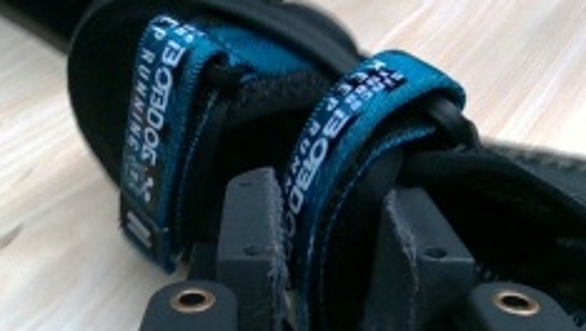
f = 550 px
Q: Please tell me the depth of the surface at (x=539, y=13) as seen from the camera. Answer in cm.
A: 34.9
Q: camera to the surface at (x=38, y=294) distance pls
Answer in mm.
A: 184
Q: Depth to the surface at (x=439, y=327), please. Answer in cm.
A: 7.6
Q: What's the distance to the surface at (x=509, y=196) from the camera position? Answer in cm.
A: 9.5
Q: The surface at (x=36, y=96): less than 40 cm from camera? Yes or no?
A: yes
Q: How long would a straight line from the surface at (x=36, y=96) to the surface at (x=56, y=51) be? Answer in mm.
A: 36
